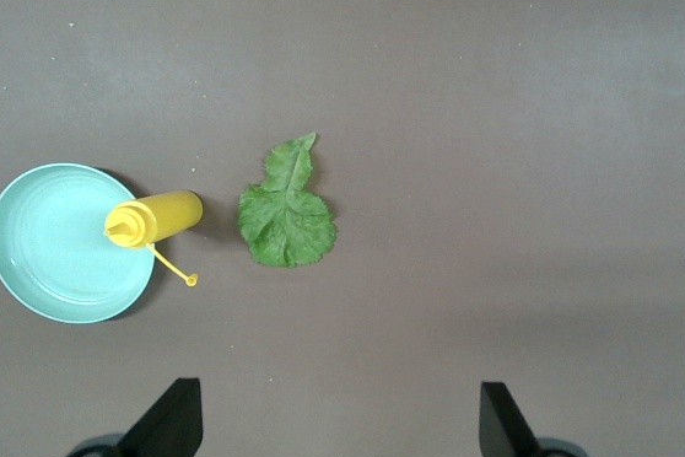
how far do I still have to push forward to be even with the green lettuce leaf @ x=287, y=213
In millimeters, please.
429mm.
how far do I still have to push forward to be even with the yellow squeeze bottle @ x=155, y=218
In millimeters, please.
303mm.
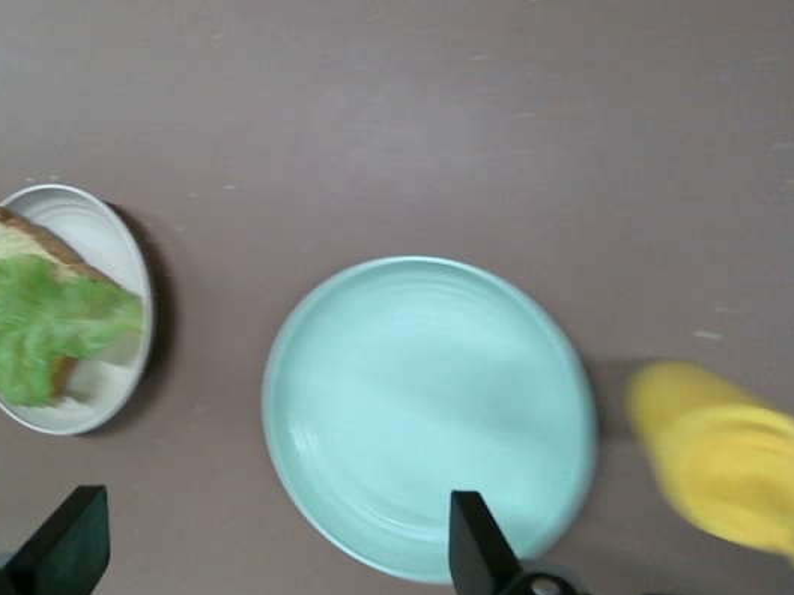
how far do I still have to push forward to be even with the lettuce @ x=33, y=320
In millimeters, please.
297mm.
